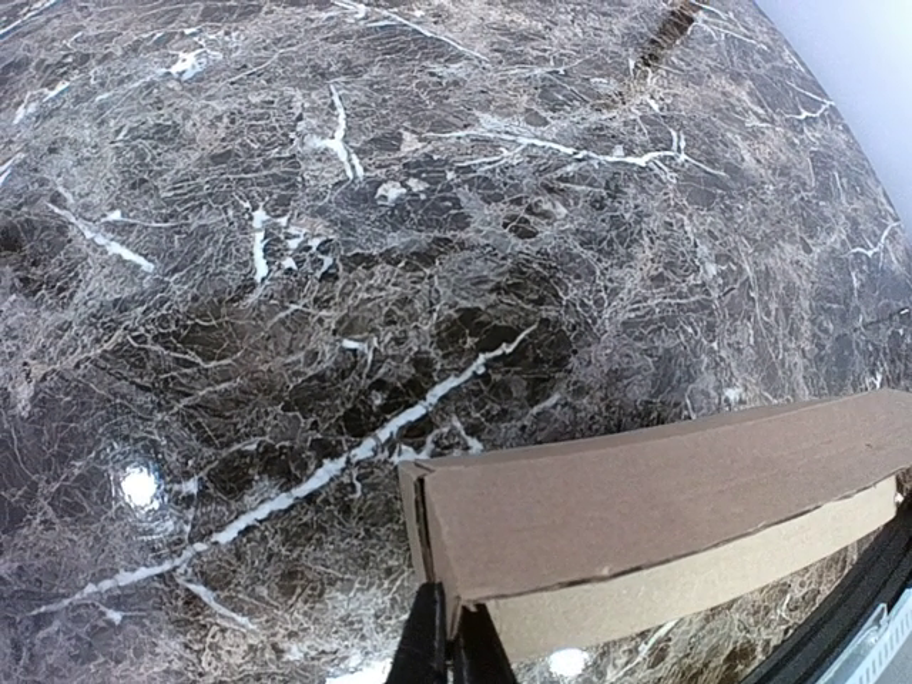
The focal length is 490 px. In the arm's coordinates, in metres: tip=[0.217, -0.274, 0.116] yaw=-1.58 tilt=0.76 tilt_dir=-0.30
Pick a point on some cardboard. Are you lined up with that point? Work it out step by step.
Cardboard: pixel (587, 542)
Going straight down, the gripper lands at: (388, 550)
Offset right in the picture: about 0.026 m
Offset up in the picture: about 0.012 m
Picture right, in the arm's axes = (cos(yaw), sin(yaw)) = (cos(-1.58), sin(-1.58)) = (-0.009, -1.000)
Picture up, in the arm's axes = (-sin(yaw), cos(yaw)) = (1.000, -0.009)
Move = offset right * picture right + offset up * picture up = 0.026 * (-0.009, -1.000) + 0.012 * (1.000, -0.009) = (0.012, -0.026) m
New position = tip + move = (0.217, -0.274) + (0.012, -0.026) = (0.229, -0.300) m
Distance to move = sqrt(0.012^2 + (-0.026)^2) = 0.029 m
Lined up (within 0.02 m)? 0.029 >= 0.02, so no
